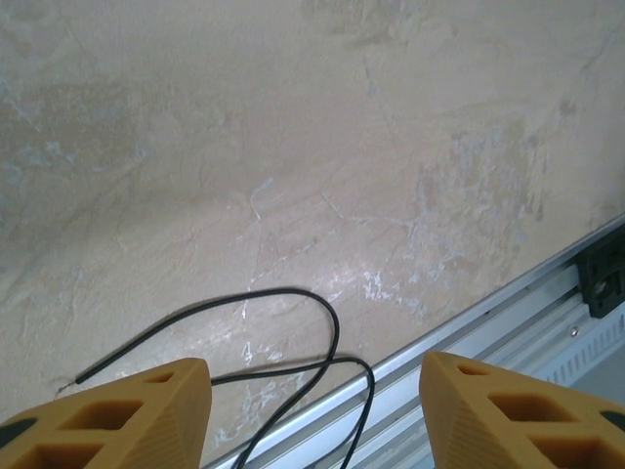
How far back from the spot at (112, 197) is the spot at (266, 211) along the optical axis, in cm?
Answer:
3.5
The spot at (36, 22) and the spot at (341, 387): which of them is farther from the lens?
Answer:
spot at (341, 387)
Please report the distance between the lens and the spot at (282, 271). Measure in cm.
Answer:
23.2
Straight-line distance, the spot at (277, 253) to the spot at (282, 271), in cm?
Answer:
1.1
